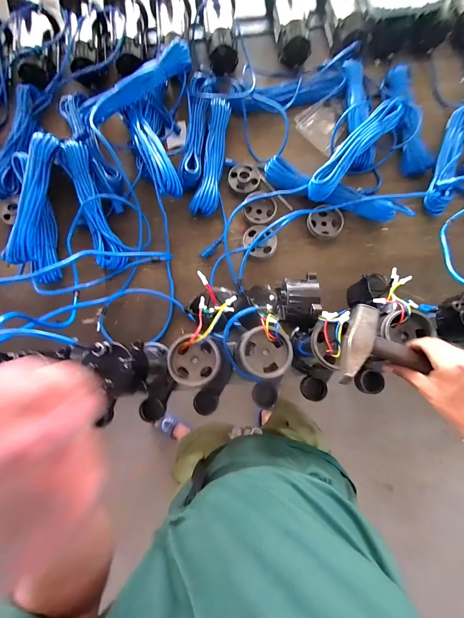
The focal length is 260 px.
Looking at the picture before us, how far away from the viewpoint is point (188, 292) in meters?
0.68

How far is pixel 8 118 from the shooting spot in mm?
797

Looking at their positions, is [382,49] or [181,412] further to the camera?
[181,412]

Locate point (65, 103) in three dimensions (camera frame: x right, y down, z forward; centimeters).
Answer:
(-49.3, -60.8, 75.9)

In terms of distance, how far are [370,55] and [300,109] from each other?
1.213 feet

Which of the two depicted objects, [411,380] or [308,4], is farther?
[308,4]

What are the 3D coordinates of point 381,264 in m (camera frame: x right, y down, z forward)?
(0.391, -0.116, 0.672)

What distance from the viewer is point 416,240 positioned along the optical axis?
687 millimetres

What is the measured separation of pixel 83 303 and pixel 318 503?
60.2 cm

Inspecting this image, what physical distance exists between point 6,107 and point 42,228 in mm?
491

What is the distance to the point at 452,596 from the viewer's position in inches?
53.18

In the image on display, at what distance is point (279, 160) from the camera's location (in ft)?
2.24

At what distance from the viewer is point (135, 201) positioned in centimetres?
68.3

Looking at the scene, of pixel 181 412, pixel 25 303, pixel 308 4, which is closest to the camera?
pixel 25 303

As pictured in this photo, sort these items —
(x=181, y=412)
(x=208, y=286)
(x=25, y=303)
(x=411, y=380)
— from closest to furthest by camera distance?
(x=411, y=380)
(x=208, y=286)
(x=25, y=303)
(x=181, y=412)

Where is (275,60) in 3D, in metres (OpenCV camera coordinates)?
(0.145, -0.828, 0.856)

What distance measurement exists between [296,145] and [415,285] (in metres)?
0.52

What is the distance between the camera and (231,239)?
2.276ft

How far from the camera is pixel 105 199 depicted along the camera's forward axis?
0.70 m

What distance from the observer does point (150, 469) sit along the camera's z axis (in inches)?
48.30

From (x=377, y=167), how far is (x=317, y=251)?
0.985 ft

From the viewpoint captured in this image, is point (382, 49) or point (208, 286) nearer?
point (208, 286)

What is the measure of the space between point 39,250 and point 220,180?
503 mm
